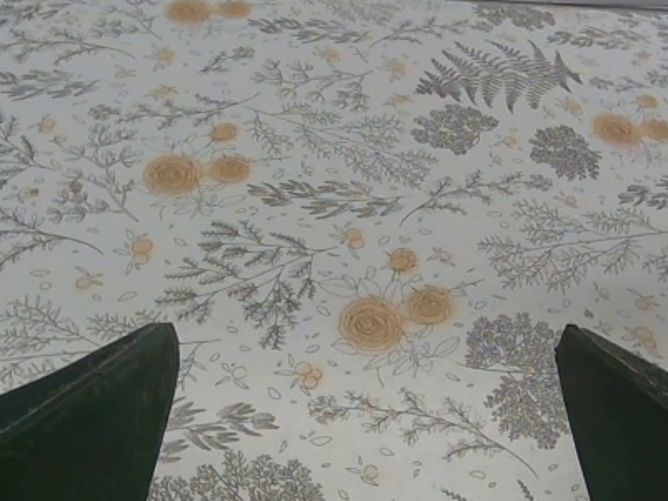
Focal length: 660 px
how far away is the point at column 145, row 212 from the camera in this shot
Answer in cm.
Around 45.0 centimetres.
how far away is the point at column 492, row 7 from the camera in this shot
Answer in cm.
Around 63.3 centimetres.
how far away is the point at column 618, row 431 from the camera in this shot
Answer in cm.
Around 11.2 centimetres.
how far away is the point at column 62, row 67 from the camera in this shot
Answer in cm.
Around 53.7 centimetres.
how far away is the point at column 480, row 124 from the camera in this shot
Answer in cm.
Around 52.7 centimetres.
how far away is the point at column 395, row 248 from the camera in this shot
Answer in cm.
Around 44.2 centimetres.
